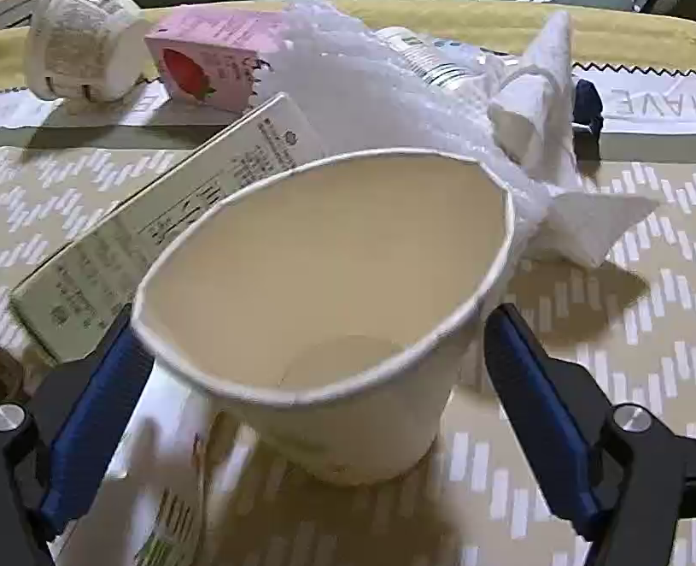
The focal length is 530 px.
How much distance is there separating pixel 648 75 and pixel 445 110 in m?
0.18

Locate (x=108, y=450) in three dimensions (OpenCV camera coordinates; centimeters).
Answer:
(-4.3, 3.3, 8.7)

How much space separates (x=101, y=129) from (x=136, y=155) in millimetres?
44

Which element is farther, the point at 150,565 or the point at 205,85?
the point at 205,85

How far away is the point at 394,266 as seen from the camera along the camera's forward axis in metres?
0.14

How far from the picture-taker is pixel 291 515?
0.15 metres

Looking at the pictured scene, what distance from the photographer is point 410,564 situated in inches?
5.56

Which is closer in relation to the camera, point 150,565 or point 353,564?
point 150,565

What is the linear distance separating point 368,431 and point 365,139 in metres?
0.11

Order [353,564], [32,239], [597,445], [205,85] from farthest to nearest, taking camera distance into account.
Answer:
1. [205,85]
2. [32,239]
3. [353,564]
4. [597,445]

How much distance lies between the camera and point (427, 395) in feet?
0.36

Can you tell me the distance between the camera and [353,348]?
0.480 feet

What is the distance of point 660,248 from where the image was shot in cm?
20.1

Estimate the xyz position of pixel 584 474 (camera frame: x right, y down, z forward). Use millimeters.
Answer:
(36, 31, 72)

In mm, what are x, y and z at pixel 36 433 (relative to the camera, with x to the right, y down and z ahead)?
(-49, 27, 72)

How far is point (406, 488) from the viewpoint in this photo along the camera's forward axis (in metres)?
0.16

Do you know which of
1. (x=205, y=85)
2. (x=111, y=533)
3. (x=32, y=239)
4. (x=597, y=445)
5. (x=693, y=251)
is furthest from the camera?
(x=205, y=85)

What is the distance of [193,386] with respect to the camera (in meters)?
0.09

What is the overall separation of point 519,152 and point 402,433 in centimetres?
9.9

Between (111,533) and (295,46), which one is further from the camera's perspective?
(295,46)

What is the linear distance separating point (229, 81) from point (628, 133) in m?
0.22

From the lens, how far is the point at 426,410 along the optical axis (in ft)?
0.38

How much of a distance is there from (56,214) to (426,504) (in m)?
0.22
